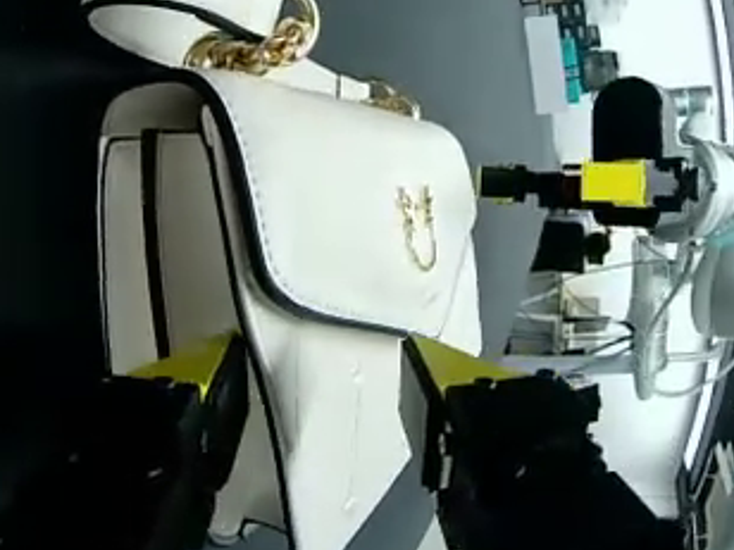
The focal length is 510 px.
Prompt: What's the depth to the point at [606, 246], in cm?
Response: 417.7 cm

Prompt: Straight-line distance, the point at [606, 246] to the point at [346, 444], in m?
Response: 4.578 m

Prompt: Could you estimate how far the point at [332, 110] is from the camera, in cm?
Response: 14.8 cm

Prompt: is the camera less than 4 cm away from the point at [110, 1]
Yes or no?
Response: No

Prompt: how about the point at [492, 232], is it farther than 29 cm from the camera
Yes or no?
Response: Yes

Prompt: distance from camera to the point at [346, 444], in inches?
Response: 5.6 in

